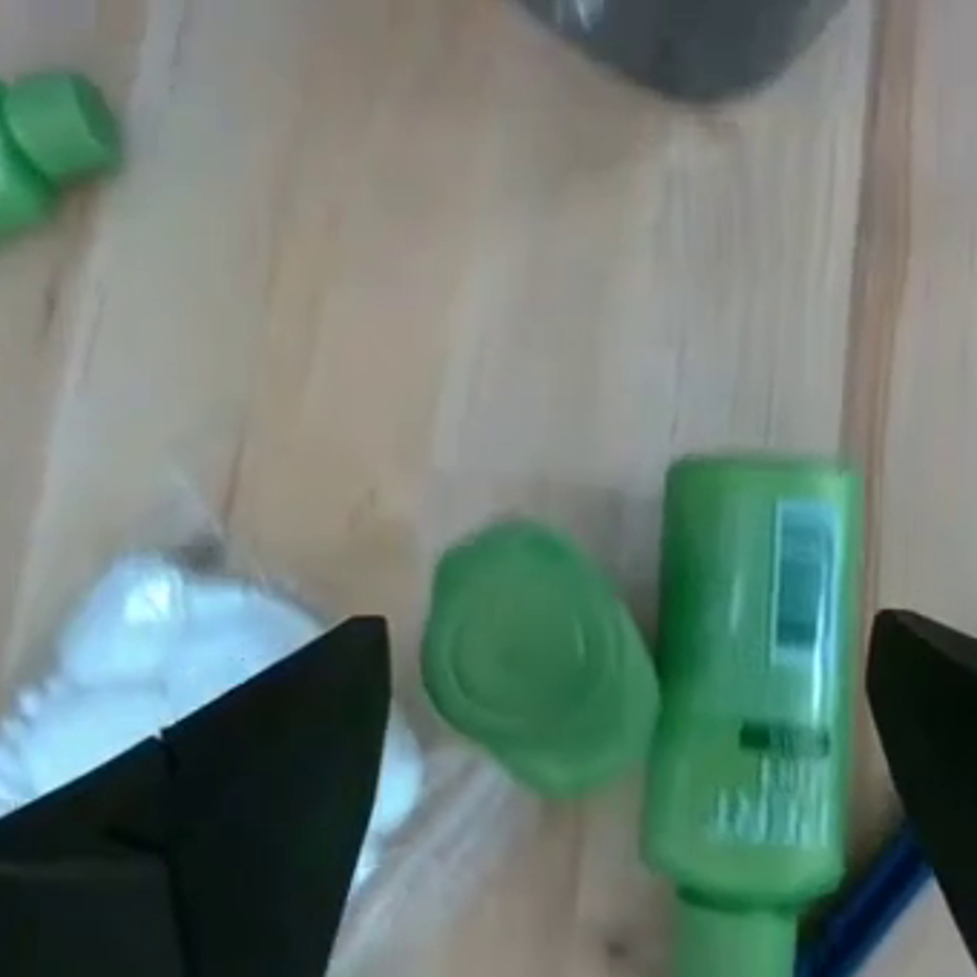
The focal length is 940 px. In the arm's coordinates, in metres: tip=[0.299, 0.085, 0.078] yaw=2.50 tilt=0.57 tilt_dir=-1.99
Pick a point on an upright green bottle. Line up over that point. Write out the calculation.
Upright green bottle: pixel (535, 653)
Spot straight below the gripper: (652, 663)
Offset right in the image: about -0.013 m
Offset up in the image: about 0.000 m
Image right, in the arm's axes = (cos(yaw), sin(yaw)) = (cos(2.50), sin(2.50)) = (-0.801, 0.598)
Image up, in the arm's axes = (-sin(yaw), cos(yaw)) = (-0.598, -0.801)
Move = offset right * image right + offset up * image up = -0.013 * (-0.801, 0.598) + 0.000 * (-0.598, -0.801) = (0.010, -0.008) m
Goal = tip + move = (0.299, 0.085) + (0.010, -0.008) = (0.309, 0.077) m
Distance to move = sqrt(0.010^2 + (-0.008)^2) = 0.013 m
Already lined up (within 0.02 m)? 0.013 < 0.02, so yes
